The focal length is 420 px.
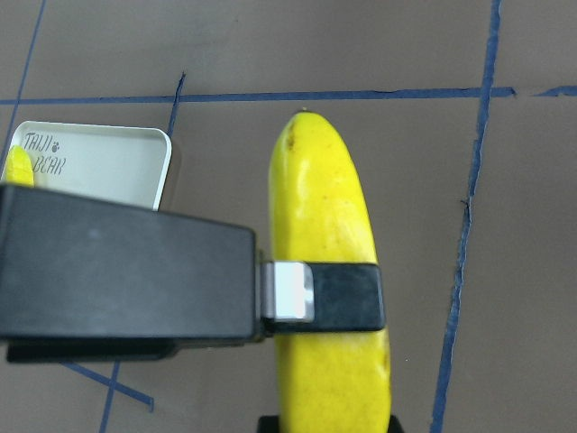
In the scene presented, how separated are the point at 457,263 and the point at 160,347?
33.9cm

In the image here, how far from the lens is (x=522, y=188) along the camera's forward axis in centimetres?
37.5

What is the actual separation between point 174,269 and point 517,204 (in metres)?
0.357

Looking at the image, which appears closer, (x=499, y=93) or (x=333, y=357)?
(x=333, y=357)

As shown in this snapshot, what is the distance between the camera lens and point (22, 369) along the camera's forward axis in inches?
25.13

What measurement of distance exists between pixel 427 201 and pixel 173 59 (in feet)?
1.390

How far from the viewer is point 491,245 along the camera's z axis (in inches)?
14.88

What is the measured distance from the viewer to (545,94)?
0.380m

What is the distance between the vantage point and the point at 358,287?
0.131m

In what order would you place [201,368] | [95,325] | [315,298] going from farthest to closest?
[201,368], [315,298], [95,325]

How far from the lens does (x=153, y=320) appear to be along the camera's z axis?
0.100 meters

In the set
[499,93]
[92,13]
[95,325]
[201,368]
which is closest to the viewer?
[95,325]

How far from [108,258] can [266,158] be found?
0.417 metres

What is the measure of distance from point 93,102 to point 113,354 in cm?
67.1

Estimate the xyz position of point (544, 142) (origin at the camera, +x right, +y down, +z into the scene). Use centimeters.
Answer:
(22.9, -6.5, 37.3)

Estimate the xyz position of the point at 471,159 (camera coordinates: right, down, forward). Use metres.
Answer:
(0.174, -0.053, 0.399)

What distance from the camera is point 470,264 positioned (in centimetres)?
38.3

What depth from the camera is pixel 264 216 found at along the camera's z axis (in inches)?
19.41

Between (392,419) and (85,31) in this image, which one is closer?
(392,419)

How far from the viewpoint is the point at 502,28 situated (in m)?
0.407

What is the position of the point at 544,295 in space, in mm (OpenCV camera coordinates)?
(216, 68, 353)

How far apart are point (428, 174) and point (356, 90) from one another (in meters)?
0.129

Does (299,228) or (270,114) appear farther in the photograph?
(270,114)
